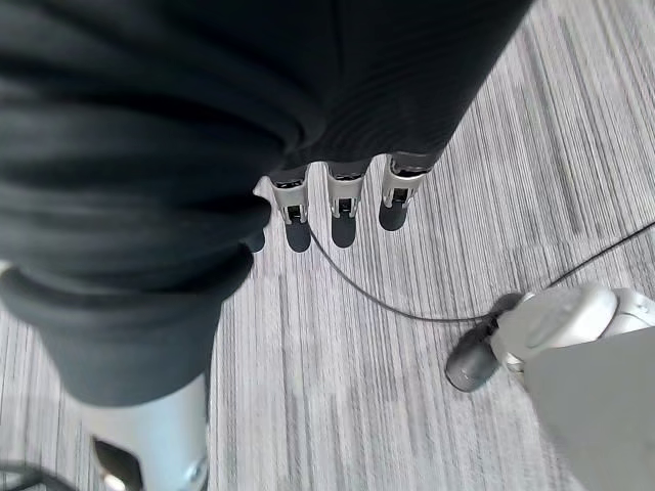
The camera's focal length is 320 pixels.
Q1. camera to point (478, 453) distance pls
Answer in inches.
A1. 20.9 in.

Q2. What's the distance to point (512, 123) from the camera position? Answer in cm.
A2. 57.9 cm.

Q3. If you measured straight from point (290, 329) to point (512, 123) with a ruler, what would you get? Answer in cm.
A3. 55.0 cm.

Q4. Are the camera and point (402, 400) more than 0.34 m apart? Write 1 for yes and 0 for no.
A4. 1

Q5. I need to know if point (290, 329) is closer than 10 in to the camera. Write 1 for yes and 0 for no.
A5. 0

